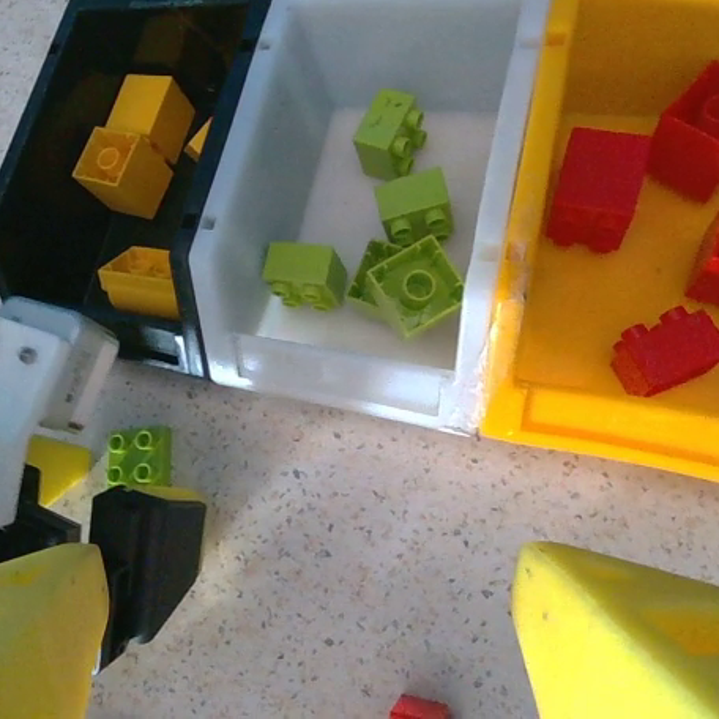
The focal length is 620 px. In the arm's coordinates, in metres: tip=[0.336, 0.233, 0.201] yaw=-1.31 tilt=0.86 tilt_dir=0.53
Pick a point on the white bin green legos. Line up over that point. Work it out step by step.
White bin green legos: at (415, 278)
Where the gripper would land: (436, 575)
Gap right in the image ≈ 0.006 m (measured in the arm's xy plane; from this camera angle, the point appears left of the landing spot)
Gap up in the image ≈ 0.116 m
Image right, in the arm's axes = (cos(yaw), sin(yaw)) = (cos(-1.31), sin(-1.31)) = (0.258, -0.966)
Image up, in the arm's axes = (-sin(yaw), cos(yaw)) = (0.966, 0.258)
Move = gap right × image right + gap up × image up = 0.006 × (0.258, -0.966) + 0.116 × (0.966, 0.258) = (0.114, 0.024) m
Goal = tip + move = (0.336, 0.233) + (0.114, 0.024) = (0.450, 0.257) m
Distance to move = √(0.114² + 0.024²) = 0.116 m
Lined up already (within 0.02 m)? 0.116 ≥ 0.02, so no
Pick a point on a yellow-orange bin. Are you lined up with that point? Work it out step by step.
Yellow-orange bin: at (644, 431)
Where the gripper would land: (436, 575)
Gap right in the image ≈ 0.081 m
Gap up in the image ≈ 0.048 m
Image right, in the arm's axes = (cos(yaw), sin(yaw)) = (cos(-1.31), sin(-1.31)) = (0.258, -0.966)
Image up, in the arm's axes = (-sin(yaw), cos(yaw)) = (0.966, 0.258)
Move = gap right × image right + gap up × image up = 0.081 × (0.258, -0.966) + 0.048 × (0.966, 0.258) = (0.067, -0.066) m
Goal = tip + move = (0.336, 0.233) + (0.067, -0.066) = (0.403, 0.167) m
Distance to move = √(0.067² + (-0.066)²) = 0.094 m
Lined up (within 0.02 m)? 0.094 ≥ 0.02, so no
